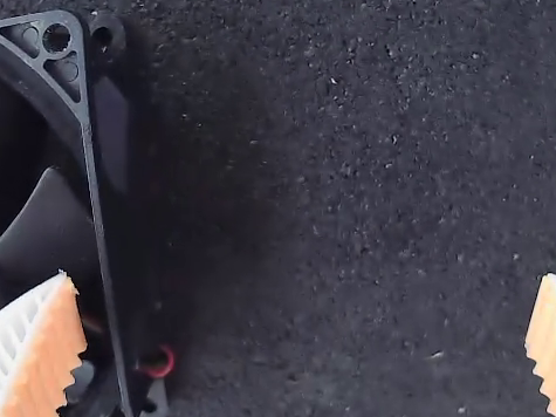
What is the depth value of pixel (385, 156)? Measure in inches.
5.3 inches
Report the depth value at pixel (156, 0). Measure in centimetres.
12.5 centimetres
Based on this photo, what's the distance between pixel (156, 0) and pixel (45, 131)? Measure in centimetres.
3.7 centimetres
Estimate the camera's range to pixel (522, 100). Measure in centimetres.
13.1 centimetres
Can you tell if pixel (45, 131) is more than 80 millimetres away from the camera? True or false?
True
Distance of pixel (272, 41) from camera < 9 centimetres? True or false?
False
